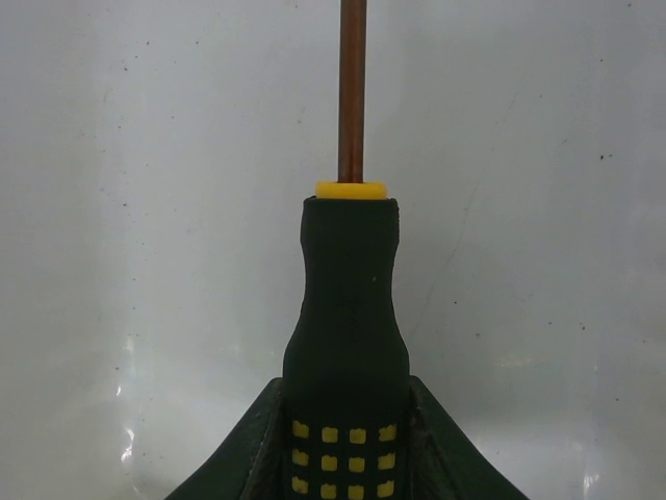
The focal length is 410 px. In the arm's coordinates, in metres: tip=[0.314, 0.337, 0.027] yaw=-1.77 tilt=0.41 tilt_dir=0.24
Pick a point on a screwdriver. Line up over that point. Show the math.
Screwdriver: pixel (350, 427)
Going straight down, the gripper lands at: (345, 399)
Gap right in the picture ≈ 0.005 m
Gap up in the picture ≈ 0.005 m, ignoring height (the point only appears below the landing spot because of the viewpoint)
Picture right, in the arm's axes = (cos(yaw), sin(yaw)) = (cos(-1.77), sin(-1.77)) = (-0.198, -0.980)
Picture up, in the arm's axes = (-sin(yaw), cos(yaw)) = (0.980, -0.198)
Move = gap right × picture right + gap up × picture up = 0.005 × (-0.198, -0.980) + 0.005 × (0.980, -0.198) = (0.004, -0.006) m
Goal = tip + move = (0.314, 0.337) + (0.004, -0.006) = (0.318, 0.331) m
Distance to move = √(0.004² + (-0.006)²) = 0.007 m
Already lined up (within 0.02 m)? 0.007 < 0.02, so yes
